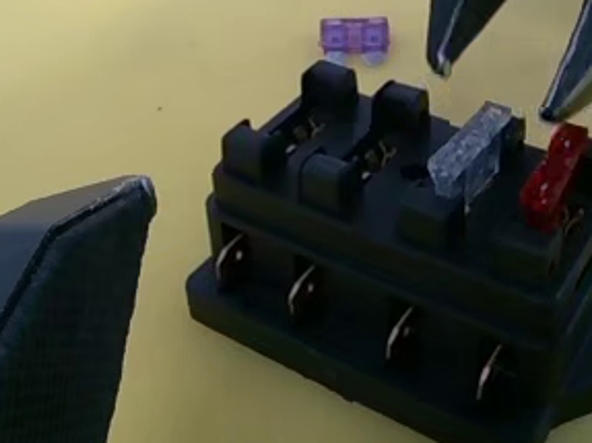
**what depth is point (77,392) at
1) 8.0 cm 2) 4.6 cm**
1

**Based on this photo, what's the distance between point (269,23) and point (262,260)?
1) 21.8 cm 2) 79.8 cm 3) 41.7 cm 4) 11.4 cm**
4

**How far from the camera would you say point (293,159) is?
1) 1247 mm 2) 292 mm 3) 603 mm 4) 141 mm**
4

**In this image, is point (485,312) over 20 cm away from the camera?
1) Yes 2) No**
2

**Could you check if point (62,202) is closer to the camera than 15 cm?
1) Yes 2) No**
1

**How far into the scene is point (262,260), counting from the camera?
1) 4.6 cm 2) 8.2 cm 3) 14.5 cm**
3

